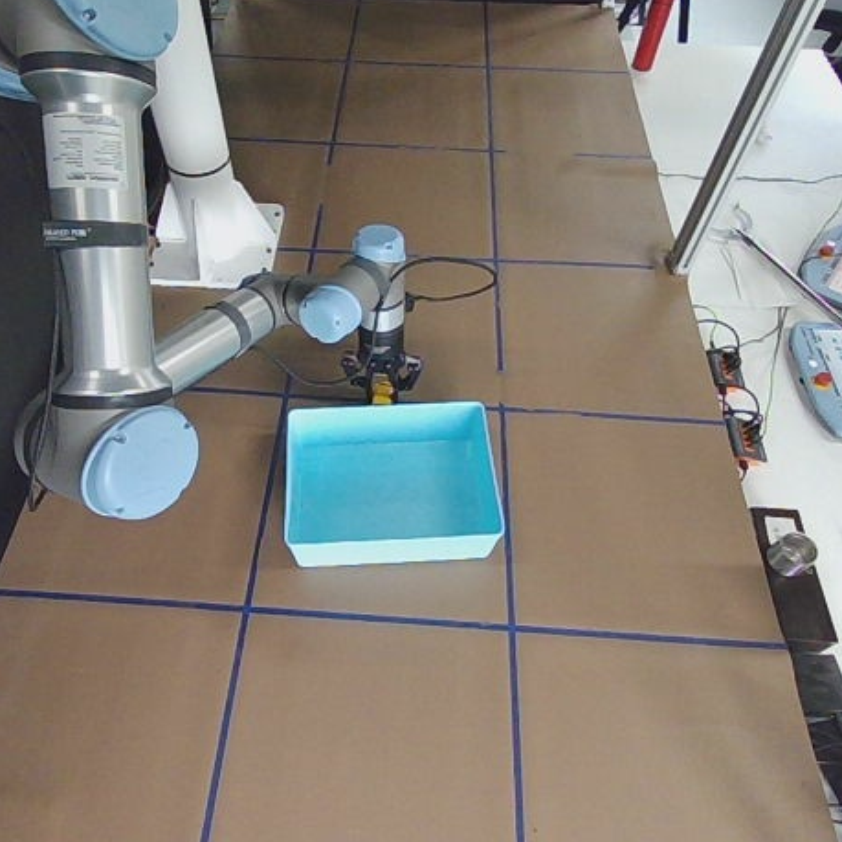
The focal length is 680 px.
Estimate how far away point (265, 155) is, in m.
1.692
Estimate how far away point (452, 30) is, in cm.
206.0
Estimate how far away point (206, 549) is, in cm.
107.8
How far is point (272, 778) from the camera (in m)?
0.892
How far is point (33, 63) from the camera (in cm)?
56.7
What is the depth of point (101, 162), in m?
0.598
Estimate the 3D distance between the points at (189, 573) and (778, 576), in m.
0.933
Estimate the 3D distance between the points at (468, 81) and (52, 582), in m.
1.641
